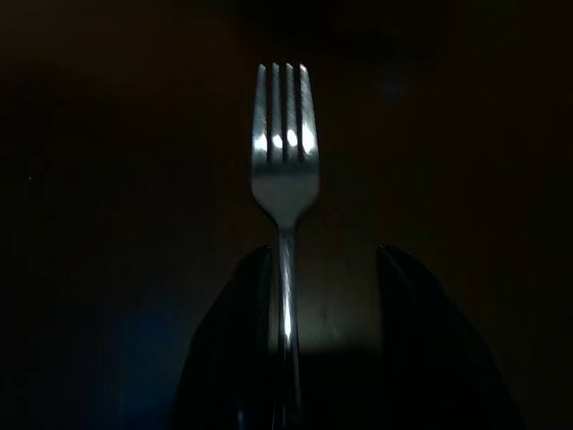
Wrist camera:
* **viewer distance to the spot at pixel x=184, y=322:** 4.3 inches.
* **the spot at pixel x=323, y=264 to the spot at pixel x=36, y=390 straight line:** 3.6 inches.
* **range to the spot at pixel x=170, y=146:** 5.3 inches.
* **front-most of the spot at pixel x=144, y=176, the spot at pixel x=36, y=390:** The spot at pixel x=36, y=390.
